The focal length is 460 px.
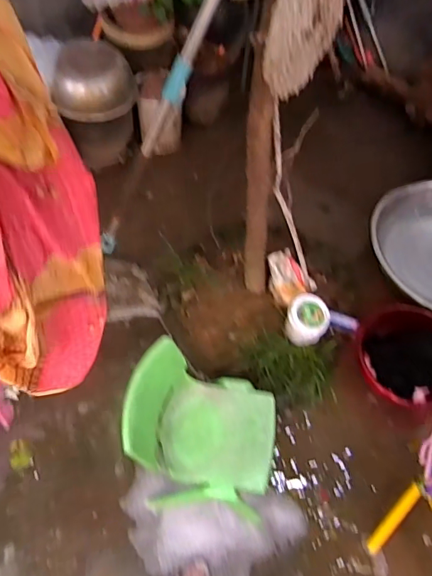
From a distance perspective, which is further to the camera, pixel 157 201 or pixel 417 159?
pixel 417 159

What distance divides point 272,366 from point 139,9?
138.0cm

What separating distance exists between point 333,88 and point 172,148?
88.4 cm

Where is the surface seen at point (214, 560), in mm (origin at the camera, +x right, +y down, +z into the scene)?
(-4, 732, 1236)

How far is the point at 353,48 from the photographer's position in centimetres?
220.3

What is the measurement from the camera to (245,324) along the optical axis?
1.48m

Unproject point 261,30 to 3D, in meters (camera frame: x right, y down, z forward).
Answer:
(0.086, -0.485, 0.865)

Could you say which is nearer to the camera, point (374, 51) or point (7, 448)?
point (7, 448)

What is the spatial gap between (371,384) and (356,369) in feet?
0.21

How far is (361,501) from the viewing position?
4.921 ft

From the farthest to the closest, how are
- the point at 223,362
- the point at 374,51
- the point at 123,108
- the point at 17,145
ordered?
the point at 374,51 > the point at 123,108 > the point at 223,362 > the point at 17,145

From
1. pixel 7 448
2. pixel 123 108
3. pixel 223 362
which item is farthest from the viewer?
pixel 123 108

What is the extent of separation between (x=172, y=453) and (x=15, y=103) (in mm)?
971

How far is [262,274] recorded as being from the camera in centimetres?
156.8

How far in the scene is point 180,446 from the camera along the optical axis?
3.968 feet

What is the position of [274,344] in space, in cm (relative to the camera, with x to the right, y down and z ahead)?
(18.8, 18.2, 147.3)

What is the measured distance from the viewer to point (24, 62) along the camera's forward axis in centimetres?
43.6

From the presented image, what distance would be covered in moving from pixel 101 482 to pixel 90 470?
47 millimetres

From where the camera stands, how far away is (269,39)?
0.81 meters

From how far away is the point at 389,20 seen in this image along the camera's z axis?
2046 millimetres

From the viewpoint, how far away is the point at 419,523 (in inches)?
49.50

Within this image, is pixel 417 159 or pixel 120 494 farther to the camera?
pixel 417 159

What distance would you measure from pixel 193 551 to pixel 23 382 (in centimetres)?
78.2
